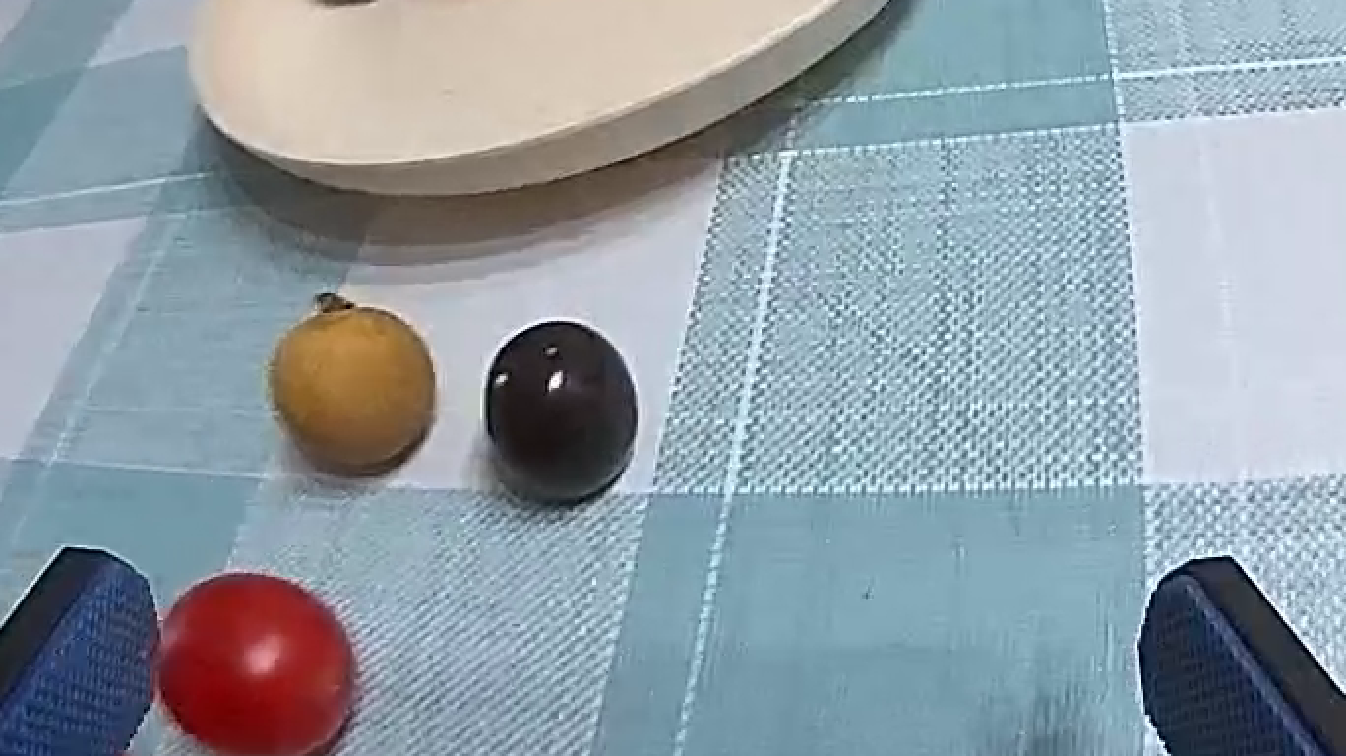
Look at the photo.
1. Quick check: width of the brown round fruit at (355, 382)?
approximately 2.9 cm
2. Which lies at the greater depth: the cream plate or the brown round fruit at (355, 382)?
the cream plate
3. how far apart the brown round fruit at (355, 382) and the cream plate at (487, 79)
approximately 10.0 cm
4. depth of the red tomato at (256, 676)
approximately 16.3 cm
